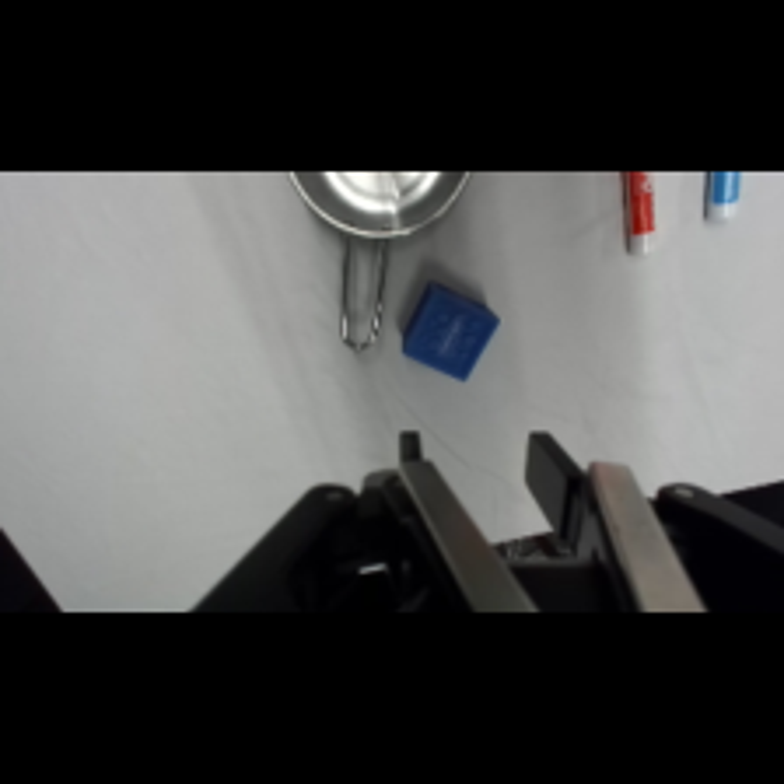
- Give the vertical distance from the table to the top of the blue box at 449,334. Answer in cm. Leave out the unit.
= 5.0
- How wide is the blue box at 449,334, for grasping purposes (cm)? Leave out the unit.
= 5.9
